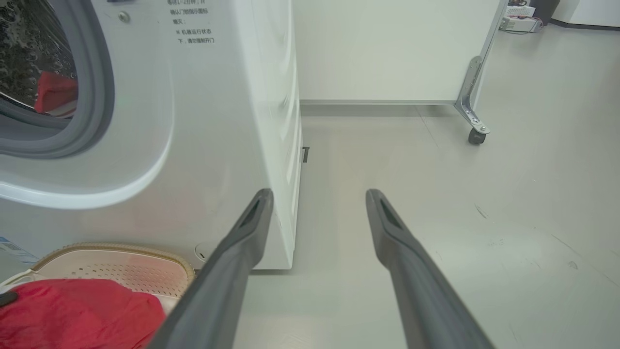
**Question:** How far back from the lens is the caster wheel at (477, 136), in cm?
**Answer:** Around 71.6cm.

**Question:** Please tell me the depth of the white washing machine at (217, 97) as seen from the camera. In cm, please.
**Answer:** About 20.2cm.

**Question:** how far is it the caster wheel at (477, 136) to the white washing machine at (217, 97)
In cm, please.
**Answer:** The distance is about 78.4cm.

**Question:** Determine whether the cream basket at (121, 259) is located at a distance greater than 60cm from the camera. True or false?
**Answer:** False

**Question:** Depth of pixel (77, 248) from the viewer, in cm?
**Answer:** Somewhere near 34.7cm.

